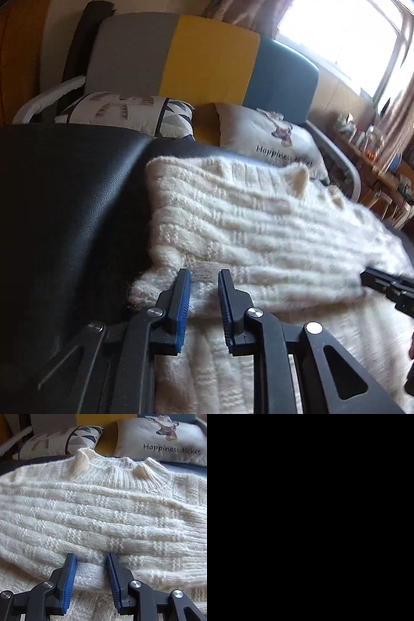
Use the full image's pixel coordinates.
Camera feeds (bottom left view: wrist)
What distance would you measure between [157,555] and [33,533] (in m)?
0.119

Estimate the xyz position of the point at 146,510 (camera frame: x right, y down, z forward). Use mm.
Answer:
(43, -7, 137)

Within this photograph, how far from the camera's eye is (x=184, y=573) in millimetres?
93

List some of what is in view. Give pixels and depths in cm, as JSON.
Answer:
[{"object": "pale grey cushion", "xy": [166, 441], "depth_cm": 52.2}]

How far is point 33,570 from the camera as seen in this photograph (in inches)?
4.48

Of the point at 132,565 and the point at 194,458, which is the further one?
the point at 194,458

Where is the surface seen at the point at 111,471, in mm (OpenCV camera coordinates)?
(12, -66, 198)

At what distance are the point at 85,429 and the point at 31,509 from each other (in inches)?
27.13

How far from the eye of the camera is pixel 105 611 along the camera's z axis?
0.097 metres

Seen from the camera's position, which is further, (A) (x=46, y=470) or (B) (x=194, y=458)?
(B) (x=194, y=458)

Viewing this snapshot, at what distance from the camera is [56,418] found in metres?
0.749

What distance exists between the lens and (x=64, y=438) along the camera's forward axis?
61.1 cm

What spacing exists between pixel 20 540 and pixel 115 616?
0.387 ft

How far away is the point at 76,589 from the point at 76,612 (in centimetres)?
2.1

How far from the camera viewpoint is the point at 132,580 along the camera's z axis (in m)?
0.084

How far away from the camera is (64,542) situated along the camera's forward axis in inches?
4.87

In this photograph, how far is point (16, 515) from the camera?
0.493 feet

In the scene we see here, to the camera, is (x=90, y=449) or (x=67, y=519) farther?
(x=90, y=449)
